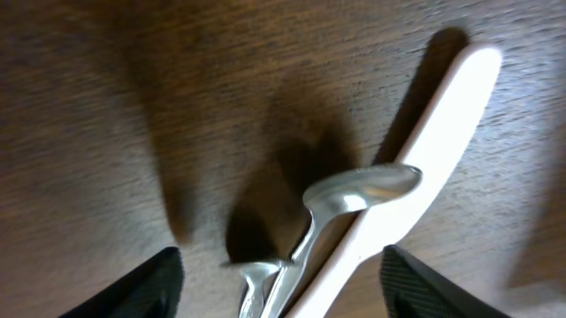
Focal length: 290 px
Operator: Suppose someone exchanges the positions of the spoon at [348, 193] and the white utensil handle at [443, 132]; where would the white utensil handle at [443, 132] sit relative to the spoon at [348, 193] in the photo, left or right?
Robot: left
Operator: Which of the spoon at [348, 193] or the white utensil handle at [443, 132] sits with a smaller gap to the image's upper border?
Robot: the white utensil handle
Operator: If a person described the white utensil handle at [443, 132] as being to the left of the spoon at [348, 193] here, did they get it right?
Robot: no
